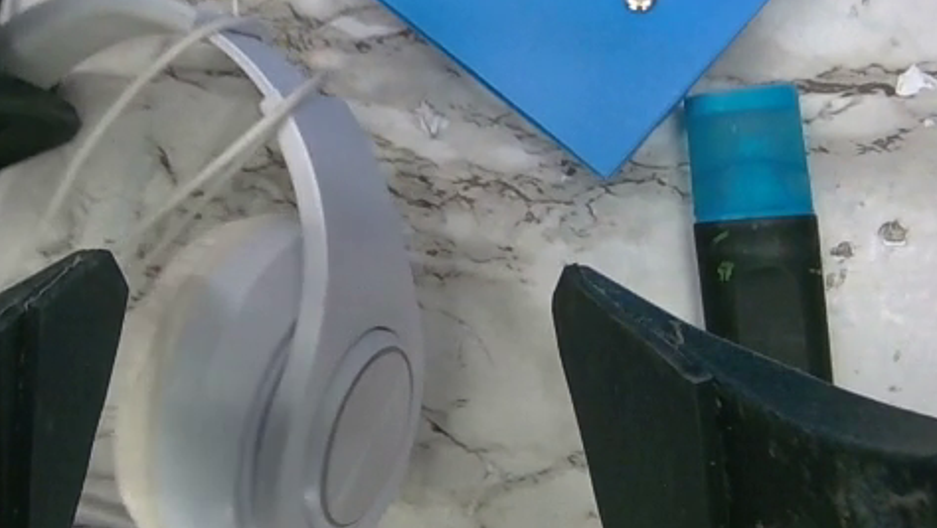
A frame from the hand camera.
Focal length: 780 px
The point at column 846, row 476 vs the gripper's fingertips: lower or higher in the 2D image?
lower

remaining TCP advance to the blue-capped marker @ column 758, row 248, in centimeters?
2.5 centimeters

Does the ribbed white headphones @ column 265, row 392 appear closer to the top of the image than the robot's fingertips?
no

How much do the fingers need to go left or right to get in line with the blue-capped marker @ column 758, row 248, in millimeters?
101 millimeters to the right

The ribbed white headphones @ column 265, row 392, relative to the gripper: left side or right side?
left

